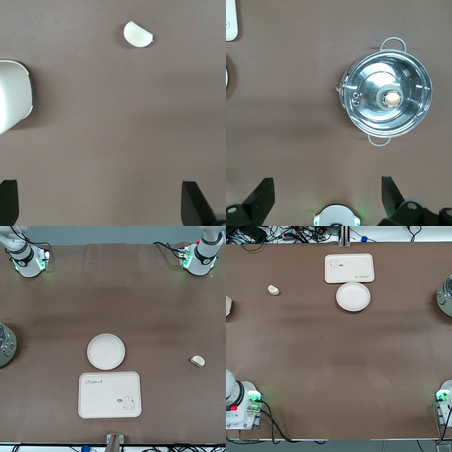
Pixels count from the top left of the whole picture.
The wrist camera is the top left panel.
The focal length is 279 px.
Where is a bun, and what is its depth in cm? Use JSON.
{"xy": [138, 35], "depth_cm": 59.2}
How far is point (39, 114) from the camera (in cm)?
64.1
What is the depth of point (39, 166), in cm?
66.2
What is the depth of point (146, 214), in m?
0.688
